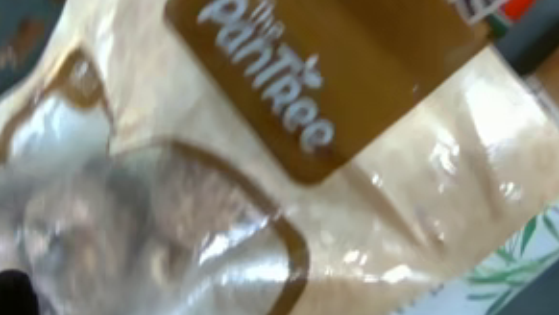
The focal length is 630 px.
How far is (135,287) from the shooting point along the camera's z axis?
0.673 feet

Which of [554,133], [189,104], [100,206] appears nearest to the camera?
[554,133]

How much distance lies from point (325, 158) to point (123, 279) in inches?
3.09

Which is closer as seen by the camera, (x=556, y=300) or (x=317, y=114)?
(x=317, y=114)

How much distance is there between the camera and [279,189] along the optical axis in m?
0.180

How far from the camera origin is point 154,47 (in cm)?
19.4

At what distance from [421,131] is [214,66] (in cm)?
6.3

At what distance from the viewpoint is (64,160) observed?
226mm

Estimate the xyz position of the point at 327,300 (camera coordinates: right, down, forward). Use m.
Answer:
(0.014, 0.040, 0.183)

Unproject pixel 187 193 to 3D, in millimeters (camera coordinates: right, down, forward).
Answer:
(-27, 10, 193)

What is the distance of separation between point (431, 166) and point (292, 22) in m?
0.056

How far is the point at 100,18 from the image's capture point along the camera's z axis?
20.9 centimetres

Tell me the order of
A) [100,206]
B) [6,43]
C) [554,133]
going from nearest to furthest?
1. [554,133]
2. [100,206]
3. [6,43]

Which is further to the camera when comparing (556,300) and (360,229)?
(556,300)

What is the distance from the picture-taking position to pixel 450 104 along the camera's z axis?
170 millimetres

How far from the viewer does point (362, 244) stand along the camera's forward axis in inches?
7.00

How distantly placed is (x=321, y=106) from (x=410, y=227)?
42mm

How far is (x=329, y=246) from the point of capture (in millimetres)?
179

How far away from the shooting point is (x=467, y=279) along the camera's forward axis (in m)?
0.204

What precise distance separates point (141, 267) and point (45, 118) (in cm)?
7.0

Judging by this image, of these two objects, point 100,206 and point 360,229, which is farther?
point 100,206

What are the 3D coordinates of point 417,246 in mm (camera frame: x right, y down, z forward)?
(39, 25, 176)

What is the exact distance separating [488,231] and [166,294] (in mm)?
98
